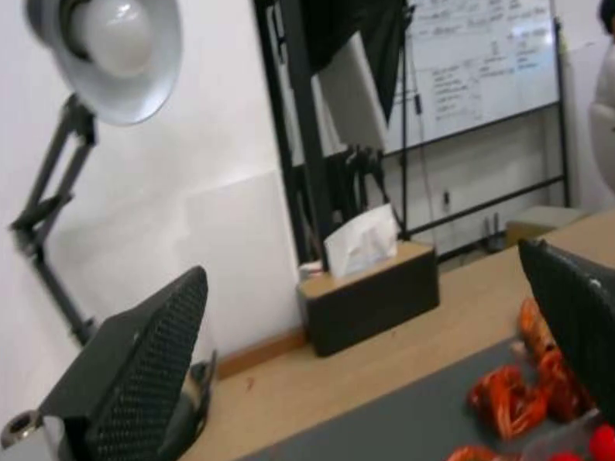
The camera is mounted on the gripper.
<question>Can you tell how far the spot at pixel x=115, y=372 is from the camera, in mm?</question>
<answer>about 82 mm</answer>
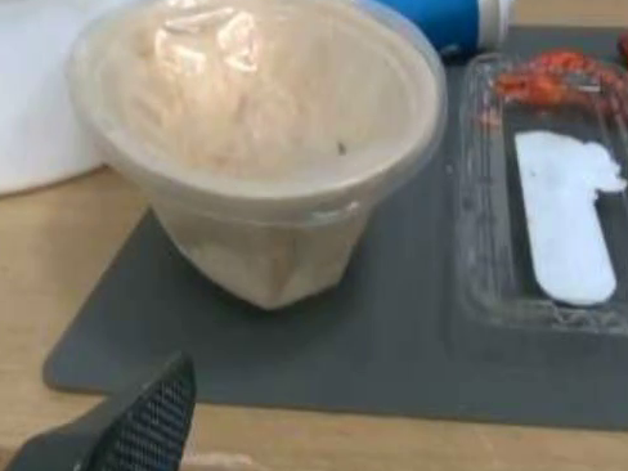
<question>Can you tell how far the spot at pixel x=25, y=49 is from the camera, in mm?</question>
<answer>about 344 mm</answer>
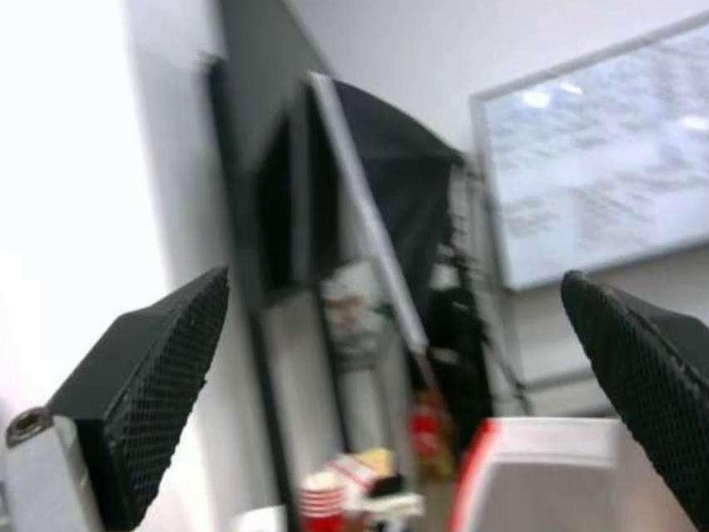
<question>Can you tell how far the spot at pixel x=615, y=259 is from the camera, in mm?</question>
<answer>about 2357 mm</answer>
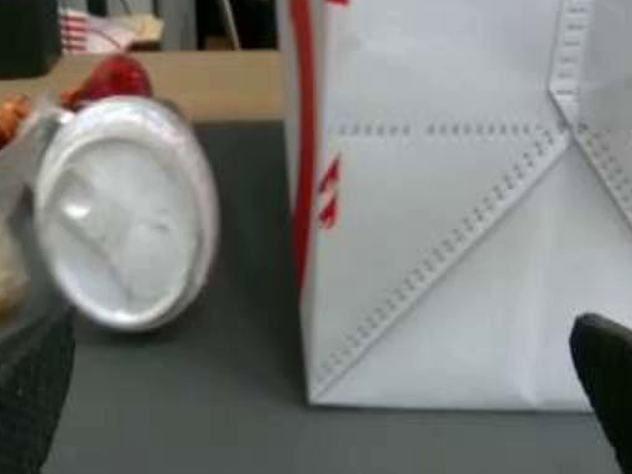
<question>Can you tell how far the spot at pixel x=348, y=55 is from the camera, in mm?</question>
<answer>about 220 mm</answer>
